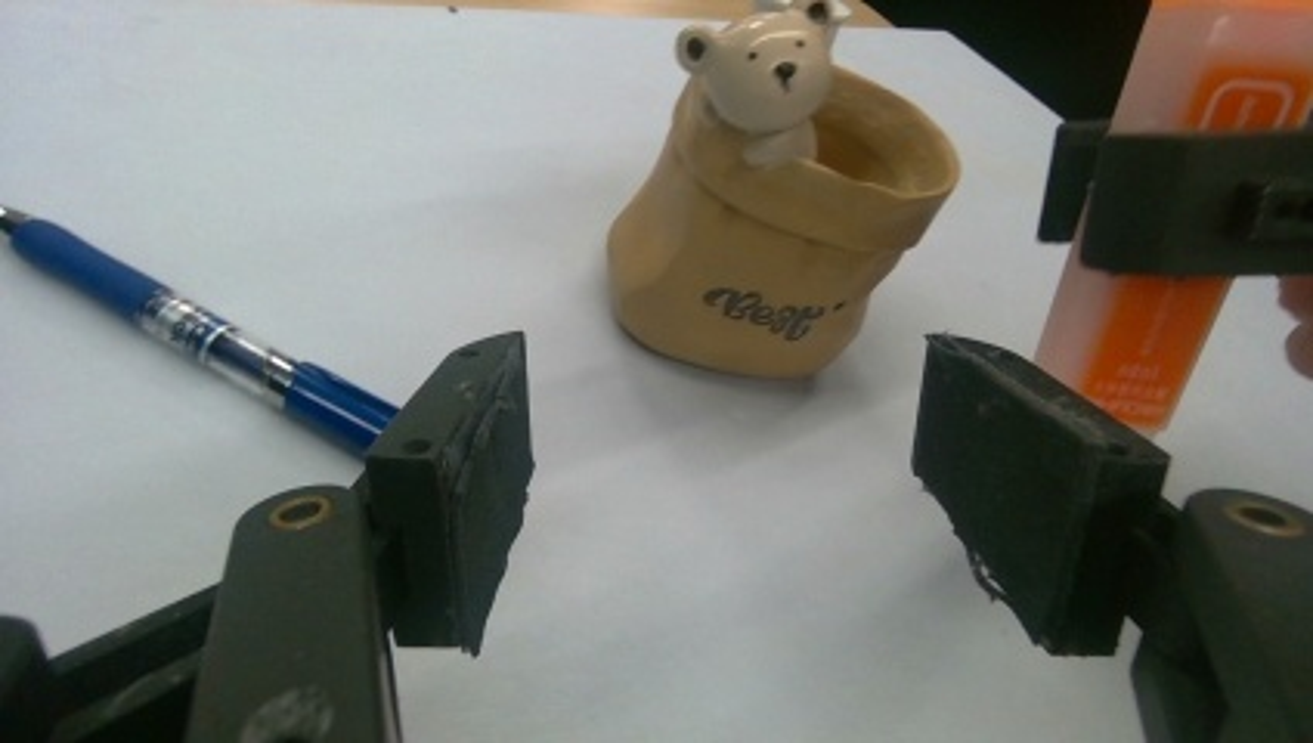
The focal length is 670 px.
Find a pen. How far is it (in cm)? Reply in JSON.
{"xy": [301, 388], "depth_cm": 16.0}
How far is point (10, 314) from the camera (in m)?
0.160
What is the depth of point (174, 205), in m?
0.196
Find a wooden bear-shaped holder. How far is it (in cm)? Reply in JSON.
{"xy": [800, 184], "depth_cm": 16.1}
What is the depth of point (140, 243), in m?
0.185
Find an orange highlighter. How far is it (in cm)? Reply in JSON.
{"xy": [1218, 78], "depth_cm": 10.7}
